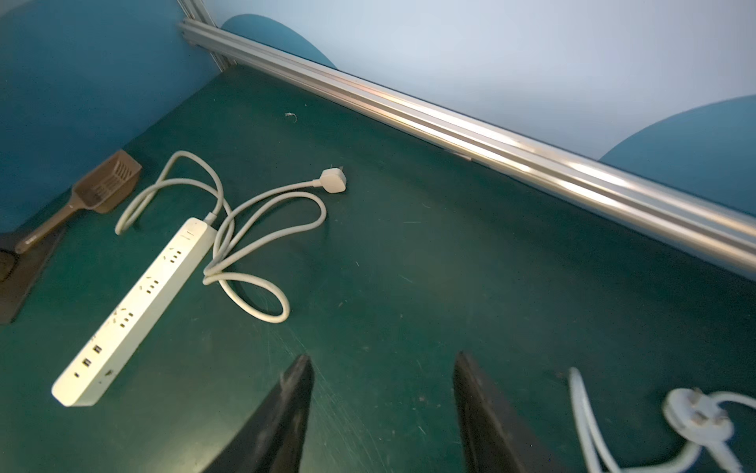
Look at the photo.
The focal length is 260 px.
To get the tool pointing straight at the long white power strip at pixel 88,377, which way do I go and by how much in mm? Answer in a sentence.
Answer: Adjust 332 millimeters to the left and 193 millimeters down.
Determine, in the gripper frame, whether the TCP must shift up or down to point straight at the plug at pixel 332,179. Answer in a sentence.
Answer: In the gripper's own frame, the vertical direction toward the plug at pixel 332,179 is down.
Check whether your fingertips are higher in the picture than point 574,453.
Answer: Yes.
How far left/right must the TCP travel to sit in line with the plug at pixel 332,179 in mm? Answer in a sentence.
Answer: It's 72 millimeters to the left.
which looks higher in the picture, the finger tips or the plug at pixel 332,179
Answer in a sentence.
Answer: The plug at pixel 332,179 is higher in the picture.
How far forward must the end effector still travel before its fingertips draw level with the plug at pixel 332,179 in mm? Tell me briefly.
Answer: 317 millimeters ahead.
